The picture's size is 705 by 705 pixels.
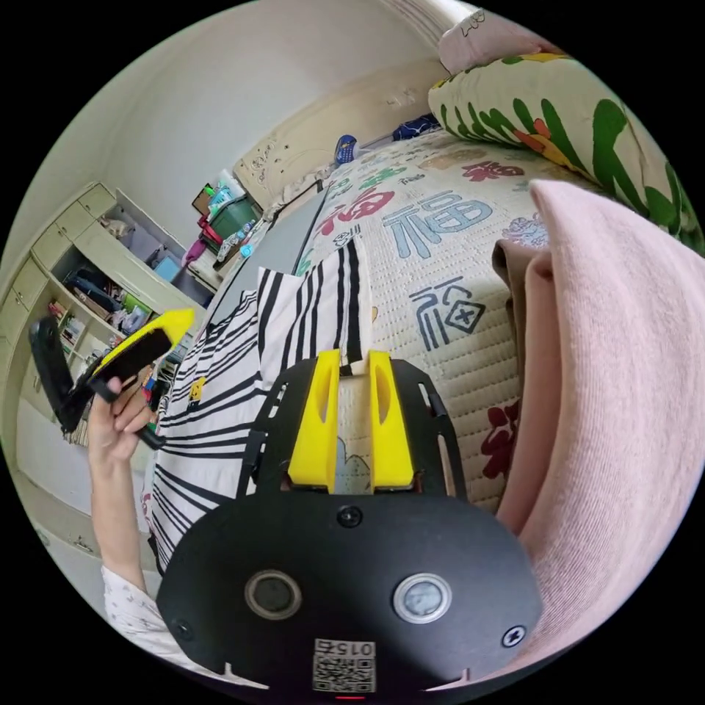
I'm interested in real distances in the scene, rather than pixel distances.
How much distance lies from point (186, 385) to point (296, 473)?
54.3 cm

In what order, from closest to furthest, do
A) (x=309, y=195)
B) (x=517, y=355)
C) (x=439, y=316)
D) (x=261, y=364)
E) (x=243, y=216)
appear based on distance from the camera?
(x=517, y=355) < (x=439, y=316) < (x=261, y=364) < (x=309, y=195) < (x=243, y=216)

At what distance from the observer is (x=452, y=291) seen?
0.510ft

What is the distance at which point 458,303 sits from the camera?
0.147 meters

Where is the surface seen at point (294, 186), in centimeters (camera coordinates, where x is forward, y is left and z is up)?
(113.7, 42.0, 122.3)

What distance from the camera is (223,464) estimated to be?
0.657 ft

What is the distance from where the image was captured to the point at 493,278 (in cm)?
13.8

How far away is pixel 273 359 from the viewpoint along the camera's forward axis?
235 mm

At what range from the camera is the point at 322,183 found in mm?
901

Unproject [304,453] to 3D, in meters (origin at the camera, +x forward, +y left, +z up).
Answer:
(0.066, 0.017, -0.032)

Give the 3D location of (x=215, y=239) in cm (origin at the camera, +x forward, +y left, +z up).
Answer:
(139.5, 119.9, 104.3)

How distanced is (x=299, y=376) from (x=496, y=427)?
11.2 centimetres

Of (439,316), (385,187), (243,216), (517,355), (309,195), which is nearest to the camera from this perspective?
(517,355)

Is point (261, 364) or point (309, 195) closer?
point (261, 364)

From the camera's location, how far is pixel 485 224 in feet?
0.554

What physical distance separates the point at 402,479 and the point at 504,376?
0.097 m

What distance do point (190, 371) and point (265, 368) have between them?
0.393 metres

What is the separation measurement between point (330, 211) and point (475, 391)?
1.855 ft

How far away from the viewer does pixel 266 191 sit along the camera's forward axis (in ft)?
4.288

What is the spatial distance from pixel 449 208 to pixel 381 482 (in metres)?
0.305

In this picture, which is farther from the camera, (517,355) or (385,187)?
(385,187)

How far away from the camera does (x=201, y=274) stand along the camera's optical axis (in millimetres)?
1653

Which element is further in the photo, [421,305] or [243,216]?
[243,216]
